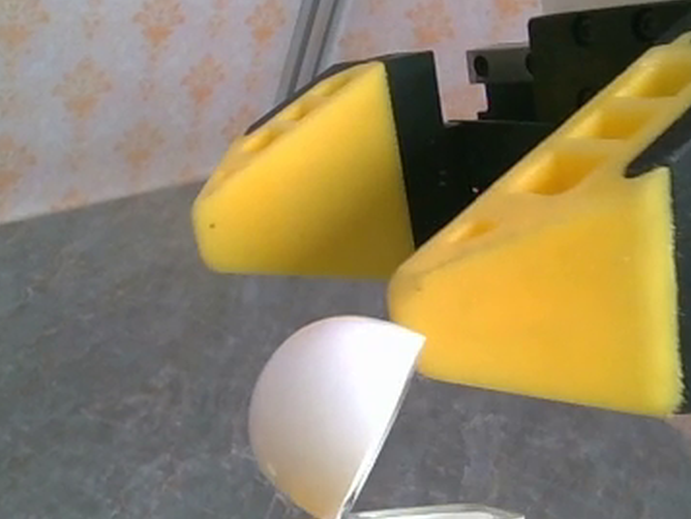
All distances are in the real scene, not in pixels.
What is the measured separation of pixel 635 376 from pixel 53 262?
59.6 cm

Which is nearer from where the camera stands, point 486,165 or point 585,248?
point 585,248

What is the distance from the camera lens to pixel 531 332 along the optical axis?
0.10 metres

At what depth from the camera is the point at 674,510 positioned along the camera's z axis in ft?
1.90

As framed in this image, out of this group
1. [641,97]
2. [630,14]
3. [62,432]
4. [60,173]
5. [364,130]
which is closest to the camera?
[641,97]

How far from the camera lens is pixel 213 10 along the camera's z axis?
759 millimetres

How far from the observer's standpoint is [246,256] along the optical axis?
17.4cm

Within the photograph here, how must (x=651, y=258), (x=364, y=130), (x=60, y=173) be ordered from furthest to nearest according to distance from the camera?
(x=60, y=173)
(x=364, y=130)
(x=651, y=258)

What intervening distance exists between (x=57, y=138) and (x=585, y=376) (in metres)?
0.67

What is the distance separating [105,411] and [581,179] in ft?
1.50

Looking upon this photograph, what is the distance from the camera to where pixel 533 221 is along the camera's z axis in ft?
0.32

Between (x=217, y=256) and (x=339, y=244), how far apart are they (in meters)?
0.03

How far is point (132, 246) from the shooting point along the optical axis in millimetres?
681

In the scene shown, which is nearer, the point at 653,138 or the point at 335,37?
the point at 653,138

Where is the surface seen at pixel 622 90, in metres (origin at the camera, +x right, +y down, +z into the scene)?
(0.042, -0.026, 0.112)

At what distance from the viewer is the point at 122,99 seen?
72.7cm

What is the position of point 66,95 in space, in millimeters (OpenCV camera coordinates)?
(-234, -138, 675)

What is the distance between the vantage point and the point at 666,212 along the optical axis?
91mm

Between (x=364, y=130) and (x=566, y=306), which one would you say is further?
(x=364, y=130)

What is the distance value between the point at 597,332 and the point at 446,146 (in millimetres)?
110

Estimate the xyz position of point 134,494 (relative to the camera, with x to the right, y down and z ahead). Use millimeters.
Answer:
(-123, 139, 455)

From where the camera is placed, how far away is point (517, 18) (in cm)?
74.1
